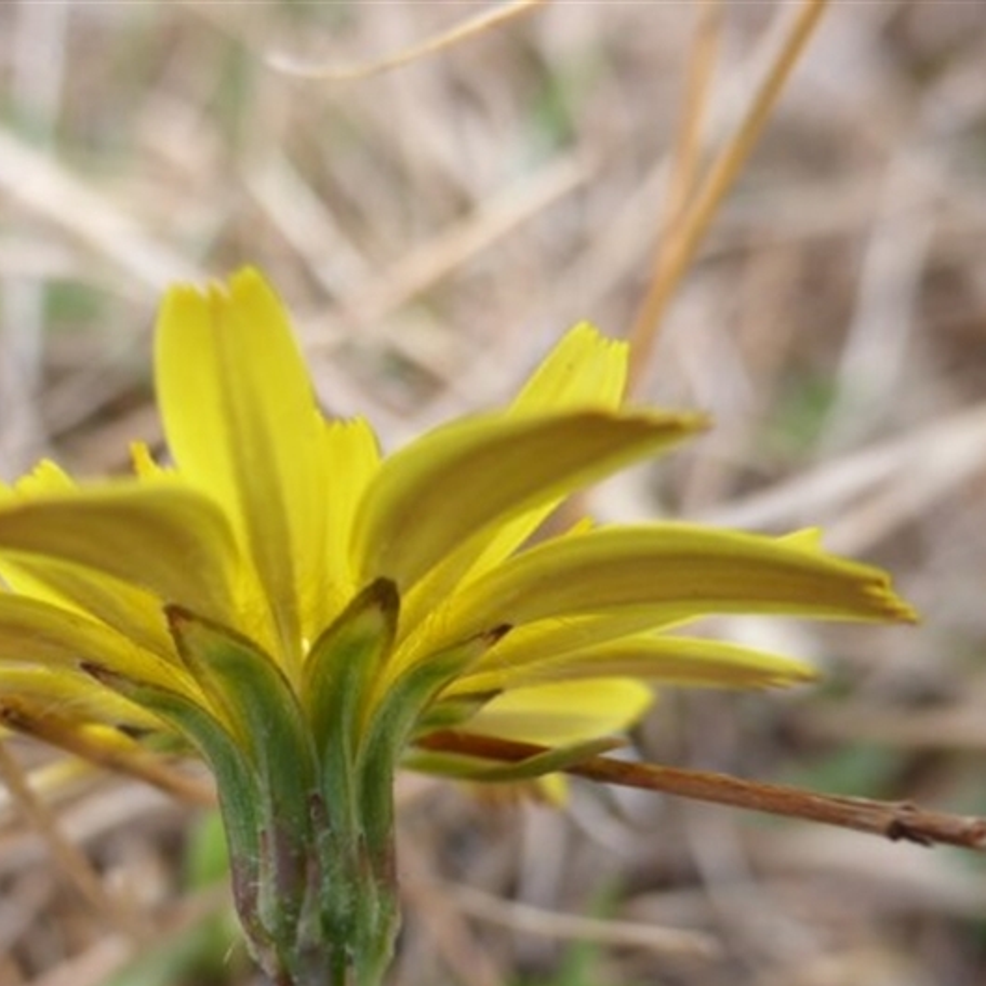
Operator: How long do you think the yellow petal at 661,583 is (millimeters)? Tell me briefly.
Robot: Approximately 12 mm.
